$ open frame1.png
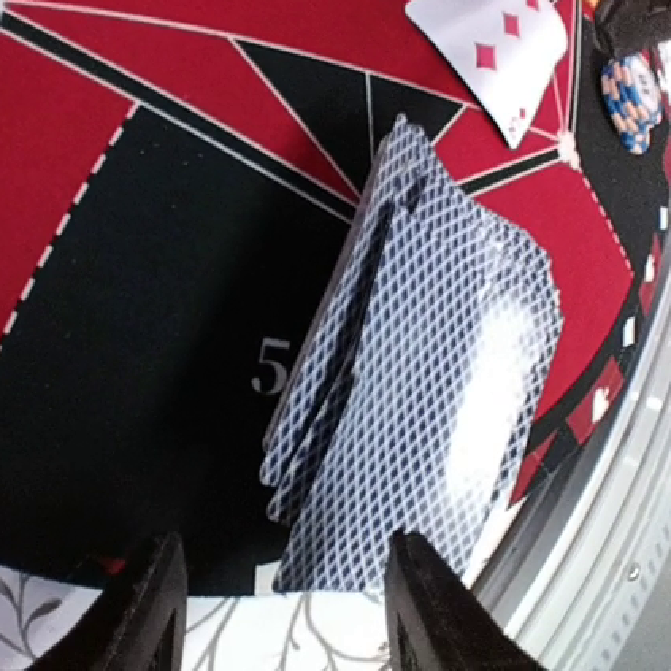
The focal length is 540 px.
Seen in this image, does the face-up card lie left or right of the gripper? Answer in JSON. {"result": "right"}
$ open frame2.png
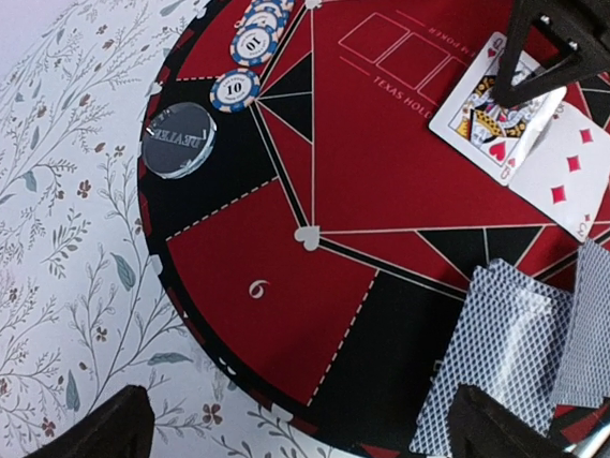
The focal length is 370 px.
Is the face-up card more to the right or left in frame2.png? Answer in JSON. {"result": "right"}
